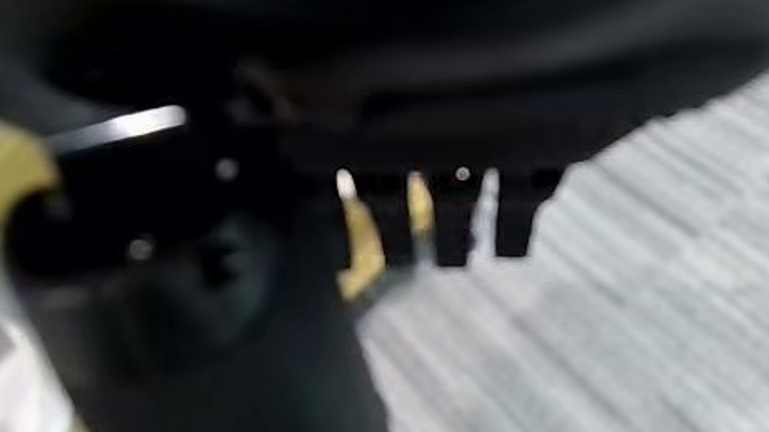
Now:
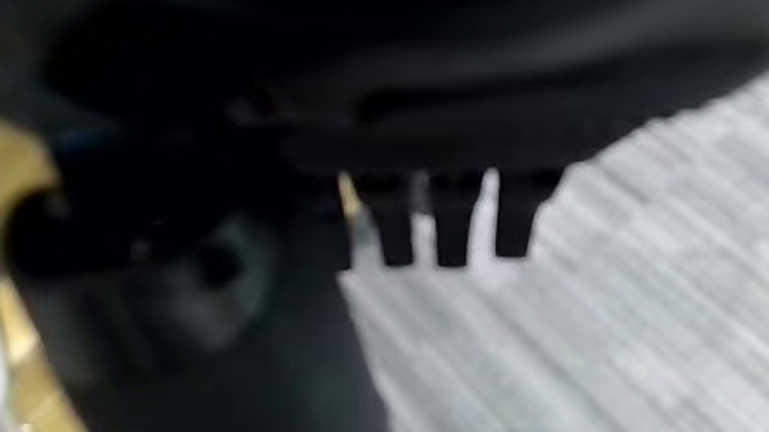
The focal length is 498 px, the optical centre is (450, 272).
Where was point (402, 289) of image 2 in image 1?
[445, 323]
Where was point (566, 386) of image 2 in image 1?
[618, 424]
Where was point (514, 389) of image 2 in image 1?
[564, 427]
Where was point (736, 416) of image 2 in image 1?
out of view
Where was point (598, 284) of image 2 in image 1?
[648, 318]
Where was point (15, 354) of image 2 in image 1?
hidden
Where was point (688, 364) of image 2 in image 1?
[748, 402]
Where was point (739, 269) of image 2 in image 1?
out of view
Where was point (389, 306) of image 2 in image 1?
[433, 340]
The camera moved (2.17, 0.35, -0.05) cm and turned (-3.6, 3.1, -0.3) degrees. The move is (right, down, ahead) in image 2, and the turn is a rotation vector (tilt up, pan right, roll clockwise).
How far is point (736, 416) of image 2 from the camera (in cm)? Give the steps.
Same point in image 1: out of view, so can't triangulate
Depth by eye ≈ 51.5 cm
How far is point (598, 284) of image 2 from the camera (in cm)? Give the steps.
Same point in image 1: (648, 318)
Lens distortion: small
Corrected for the turn = (648, 318) rotated by (3.6, -3.1, 0.3) degrees = (617, 287)
Parallax in x = 617 - 598 = 19 px
Pixels from centre = 617 - 450 = 167 px
Depth = (focal length × move right - pixels from centre × move ahead) / parallax = (498 × 2.17 - 167 × (-0.05)) / 19 = (1080.66 - (-8.35)) / 19 = 1089.01 / 19 = 57.3 cm
